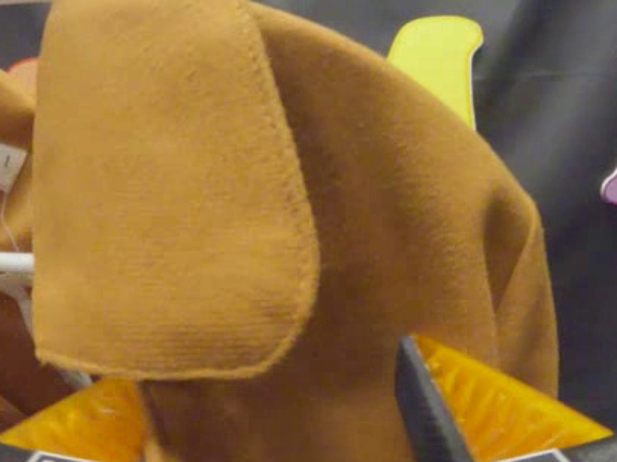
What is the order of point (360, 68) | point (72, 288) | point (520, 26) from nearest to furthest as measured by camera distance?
point (72, 288) → point (360, 68) → point (520, 26)

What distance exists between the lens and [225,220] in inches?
3.48

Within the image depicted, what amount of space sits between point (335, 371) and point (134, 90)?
0.096m

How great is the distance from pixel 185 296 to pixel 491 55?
681 millimetres

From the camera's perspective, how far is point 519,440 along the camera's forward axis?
0.280ft

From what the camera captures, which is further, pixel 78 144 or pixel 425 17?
pixel 425 17

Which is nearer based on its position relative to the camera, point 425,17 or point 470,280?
point 470,280

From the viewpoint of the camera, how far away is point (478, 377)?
0.369 feet

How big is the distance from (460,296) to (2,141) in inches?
6.99

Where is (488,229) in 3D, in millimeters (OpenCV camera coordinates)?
(52, 1, 134)

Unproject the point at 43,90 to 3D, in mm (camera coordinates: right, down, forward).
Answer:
(-64, -36, 100)

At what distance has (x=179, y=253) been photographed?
8.7 cm

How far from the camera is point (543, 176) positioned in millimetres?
651

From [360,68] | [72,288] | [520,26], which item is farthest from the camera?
[520,26]

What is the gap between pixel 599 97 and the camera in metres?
0.613

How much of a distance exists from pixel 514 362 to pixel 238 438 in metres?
0.089

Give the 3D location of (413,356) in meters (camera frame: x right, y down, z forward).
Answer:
(0.027, 0.038, 0.123)

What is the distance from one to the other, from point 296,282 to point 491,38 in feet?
2.232

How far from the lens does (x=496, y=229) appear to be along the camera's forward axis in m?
0.136

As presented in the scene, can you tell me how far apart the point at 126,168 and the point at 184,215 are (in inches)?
0.67

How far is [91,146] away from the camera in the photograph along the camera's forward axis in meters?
0.094

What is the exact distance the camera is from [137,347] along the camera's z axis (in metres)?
0.082

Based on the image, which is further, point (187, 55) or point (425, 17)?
point (425, 17)
